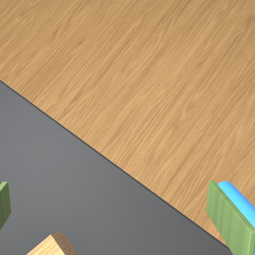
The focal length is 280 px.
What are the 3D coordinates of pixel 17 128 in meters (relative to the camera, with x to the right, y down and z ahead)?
(-0.121, 0.001, 0.297)

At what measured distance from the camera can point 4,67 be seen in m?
0.98

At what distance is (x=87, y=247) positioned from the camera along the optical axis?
267 millimetres

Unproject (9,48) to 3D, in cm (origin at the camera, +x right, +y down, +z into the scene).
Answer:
(-43.5, -29.1, 99.9)

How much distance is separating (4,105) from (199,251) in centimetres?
25.5

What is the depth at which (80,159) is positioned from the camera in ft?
0.95

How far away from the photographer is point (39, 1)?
41.60 inches

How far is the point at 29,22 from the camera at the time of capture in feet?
3.38

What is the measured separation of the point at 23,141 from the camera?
293 mm

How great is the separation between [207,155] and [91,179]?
0.69m

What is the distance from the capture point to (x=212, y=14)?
1056 millimetres

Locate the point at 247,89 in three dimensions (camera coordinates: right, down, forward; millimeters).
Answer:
(408, -132, 979)

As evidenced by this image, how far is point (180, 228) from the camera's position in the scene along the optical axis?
275 mm

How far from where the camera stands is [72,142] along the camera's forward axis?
29.4cm
